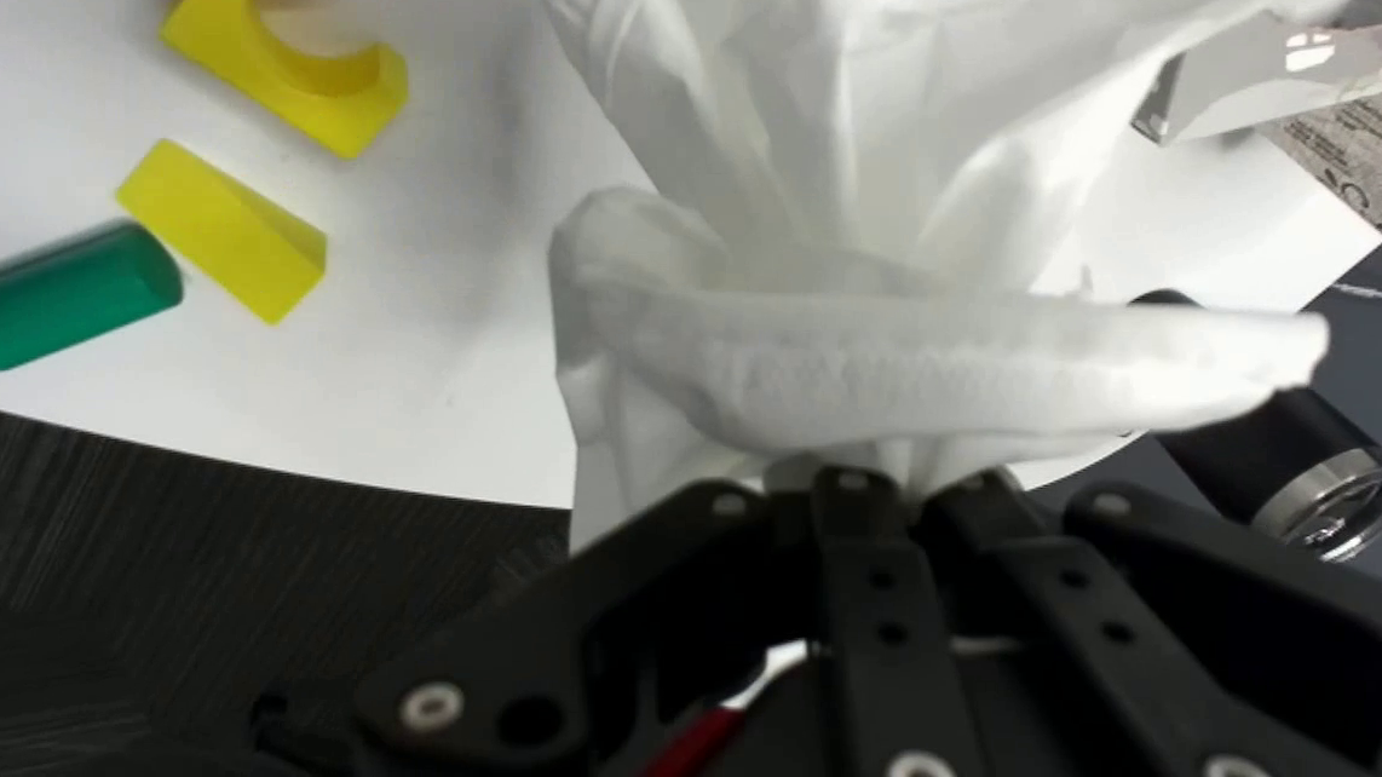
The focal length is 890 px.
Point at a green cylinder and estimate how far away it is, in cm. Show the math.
Position in the image: (63, 297)
Endpoints: (44, 247), (80, 342)
Size in the image = √((80 − 44)² + (342 − 247)²) = 102 px
Actual size ≈ 3.3 cm
Distance from the camera = focal length × actual size ÷ size in the image = 890 × 3.3 ÷ 102 = 28.8 cm
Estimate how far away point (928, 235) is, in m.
0.134
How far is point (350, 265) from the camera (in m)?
0.334
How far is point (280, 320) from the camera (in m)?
0.330
